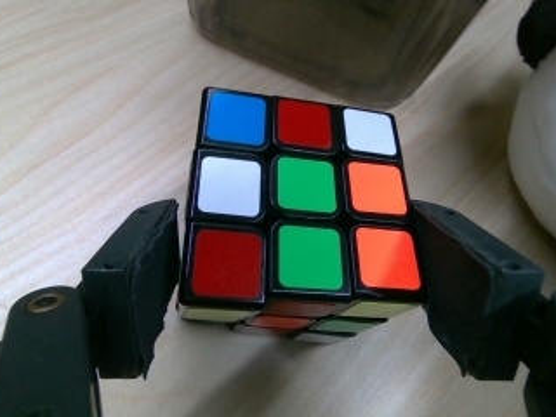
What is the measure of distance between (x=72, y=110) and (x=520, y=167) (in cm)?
18.7

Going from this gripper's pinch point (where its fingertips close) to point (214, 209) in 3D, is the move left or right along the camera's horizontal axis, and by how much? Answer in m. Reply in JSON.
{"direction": "left", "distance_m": 0.018}

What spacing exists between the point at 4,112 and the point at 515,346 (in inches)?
7.69

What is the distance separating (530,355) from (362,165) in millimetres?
52

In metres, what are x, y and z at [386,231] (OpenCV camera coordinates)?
(0.025, 0.005, 0.089)

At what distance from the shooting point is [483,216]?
169 mm

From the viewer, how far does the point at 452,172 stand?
7.01 inches

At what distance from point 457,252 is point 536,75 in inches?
4.20

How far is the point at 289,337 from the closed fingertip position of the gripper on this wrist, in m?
0.043

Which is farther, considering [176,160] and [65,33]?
[65,33]

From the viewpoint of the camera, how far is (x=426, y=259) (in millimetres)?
87

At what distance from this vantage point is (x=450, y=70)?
0.698 ft

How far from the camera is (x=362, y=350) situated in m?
0.135

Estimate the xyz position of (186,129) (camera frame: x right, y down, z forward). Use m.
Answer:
(-0.041, -0.035, 0.166)

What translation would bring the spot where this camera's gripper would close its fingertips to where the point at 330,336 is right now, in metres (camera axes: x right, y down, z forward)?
(0.013, 0.036, 0.012)

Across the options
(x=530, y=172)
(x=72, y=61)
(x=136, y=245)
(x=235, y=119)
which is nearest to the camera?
(x=136, y=245)

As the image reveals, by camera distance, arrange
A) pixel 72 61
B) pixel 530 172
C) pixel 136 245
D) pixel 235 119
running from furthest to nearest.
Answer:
pixel 72 61, pixel 530 172, pixel 235 119, pixel 136 245

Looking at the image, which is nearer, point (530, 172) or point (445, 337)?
point (445, 337)

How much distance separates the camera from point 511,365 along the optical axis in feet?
0.237

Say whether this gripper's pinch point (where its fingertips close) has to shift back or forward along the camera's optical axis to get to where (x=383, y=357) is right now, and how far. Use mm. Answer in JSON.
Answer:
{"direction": "forward", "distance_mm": 22}

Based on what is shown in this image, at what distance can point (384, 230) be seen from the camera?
0.293ft

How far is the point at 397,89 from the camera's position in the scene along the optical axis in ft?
0.574

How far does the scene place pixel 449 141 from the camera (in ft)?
0.613

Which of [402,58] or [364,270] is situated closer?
[364,270]

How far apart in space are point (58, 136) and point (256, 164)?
111 mm

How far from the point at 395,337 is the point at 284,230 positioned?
0.080 metres

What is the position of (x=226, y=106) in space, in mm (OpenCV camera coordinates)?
(-13, -26, 97)
